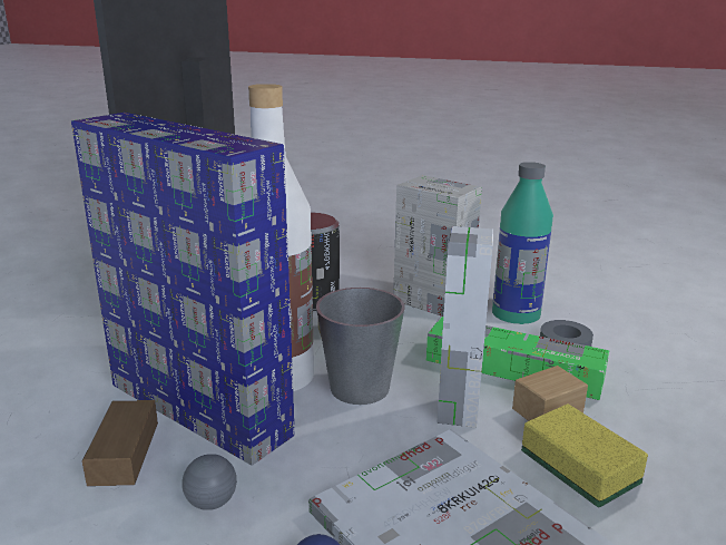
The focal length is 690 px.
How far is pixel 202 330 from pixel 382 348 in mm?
174

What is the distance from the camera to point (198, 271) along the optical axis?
0.56 m

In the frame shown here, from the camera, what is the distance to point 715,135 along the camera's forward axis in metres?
1.89

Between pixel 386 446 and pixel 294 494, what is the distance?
10.1 centimetres

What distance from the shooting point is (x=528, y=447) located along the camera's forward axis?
2.006 feet

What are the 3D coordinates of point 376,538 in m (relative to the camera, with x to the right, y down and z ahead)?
(0.010, 0.196, 0.506)

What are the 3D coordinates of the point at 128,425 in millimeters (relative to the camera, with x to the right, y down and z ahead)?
(-206, 134, 606)

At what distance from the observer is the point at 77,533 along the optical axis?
0.53m

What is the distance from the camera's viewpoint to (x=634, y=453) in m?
0.57

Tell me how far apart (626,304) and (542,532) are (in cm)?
46.8

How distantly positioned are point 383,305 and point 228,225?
0.24m

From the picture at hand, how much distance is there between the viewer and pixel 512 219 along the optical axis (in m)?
0.80

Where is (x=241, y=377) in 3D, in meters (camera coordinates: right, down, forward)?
(-0.101, 0.086, 0.568)

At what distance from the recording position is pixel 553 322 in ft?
2.67

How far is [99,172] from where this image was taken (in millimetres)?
603

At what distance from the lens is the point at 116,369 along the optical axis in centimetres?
69.8

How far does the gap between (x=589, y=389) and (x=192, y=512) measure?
0.40 metres

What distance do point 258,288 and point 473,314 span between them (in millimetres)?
192
